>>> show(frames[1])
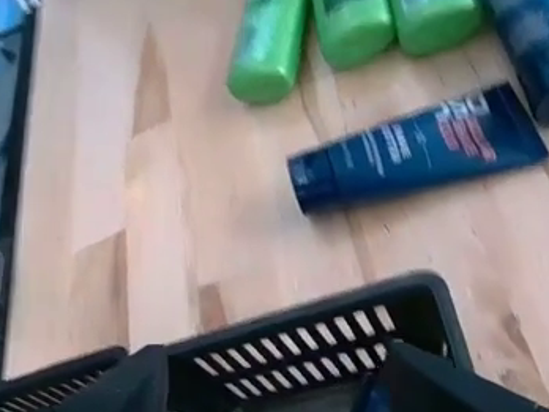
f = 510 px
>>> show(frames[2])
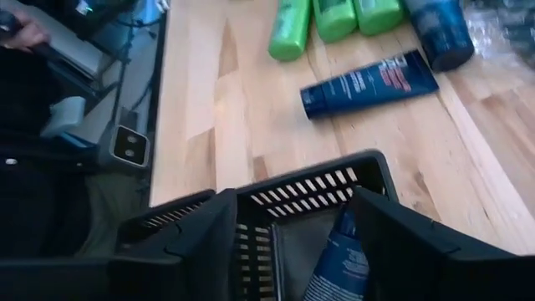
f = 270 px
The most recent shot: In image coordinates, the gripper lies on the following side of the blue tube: left.
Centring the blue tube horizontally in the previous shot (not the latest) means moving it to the left.
